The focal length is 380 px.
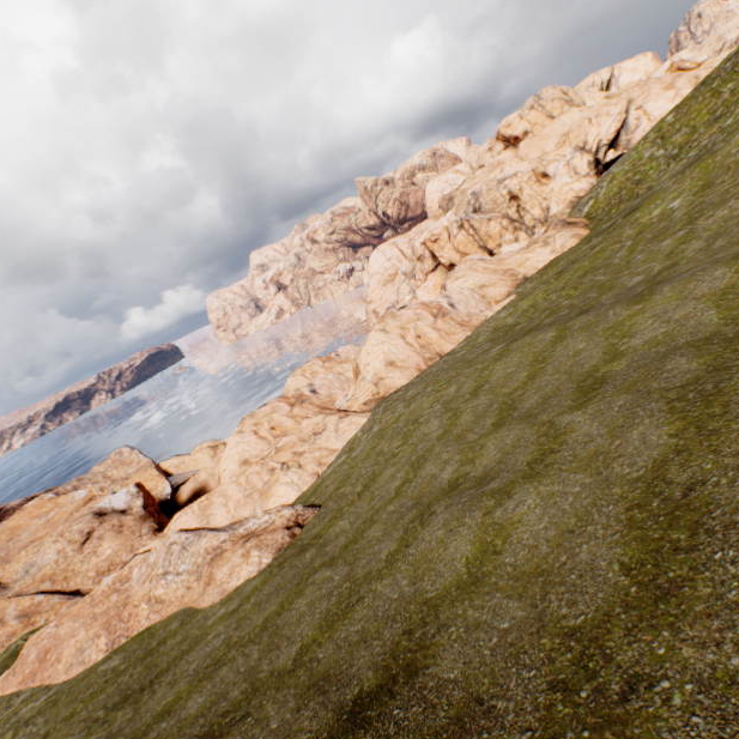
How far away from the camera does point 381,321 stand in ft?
122

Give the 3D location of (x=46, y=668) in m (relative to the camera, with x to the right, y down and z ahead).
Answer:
(-15.14, 14.04, 17.96)

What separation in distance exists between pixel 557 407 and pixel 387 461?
901 cm

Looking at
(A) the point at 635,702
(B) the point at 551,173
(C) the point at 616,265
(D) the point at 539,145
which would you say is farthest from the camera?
(D) the point at 539,145

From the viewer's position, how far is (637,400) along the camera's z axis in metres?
8.58

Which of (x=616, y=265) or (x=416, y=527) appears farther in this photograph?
(x=616, y=265)

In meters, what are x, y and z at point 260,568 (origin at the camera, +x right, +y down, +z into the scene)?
(-4.44, 8.13, 15.63)

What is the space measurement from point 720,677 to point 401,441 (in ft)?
52.5

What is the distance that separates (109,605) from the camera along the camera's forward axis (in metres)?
19.2

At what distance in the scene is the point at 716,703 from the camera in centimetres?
309

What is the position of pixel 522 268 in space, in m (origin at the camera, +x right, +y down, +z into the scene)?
(18.14, -11.87, 45.28)

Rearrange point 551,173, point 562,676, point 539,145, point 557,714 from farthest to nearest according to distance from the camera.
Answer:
1. point 539,145
2. point 551,173
3. point 562,676
4. point 557,714

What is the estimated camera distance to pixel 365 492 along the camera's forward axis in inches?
657

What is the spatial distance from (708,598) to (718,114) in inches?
2254

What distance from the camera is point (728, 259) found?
13169 mm

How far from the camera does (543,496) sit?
780 centimetres

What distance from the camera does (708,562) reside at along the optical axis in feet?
13.7

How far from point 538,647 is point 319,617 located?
6.24m

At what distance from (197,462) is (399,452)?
53.1m

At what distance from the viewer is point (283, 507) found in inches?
752

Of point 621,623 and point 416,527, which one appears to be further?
point 416,527

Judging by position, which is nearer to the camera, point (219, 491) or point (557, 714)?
point (557, 714)

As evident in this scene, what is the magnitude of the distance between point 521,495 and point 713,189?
24633 mm
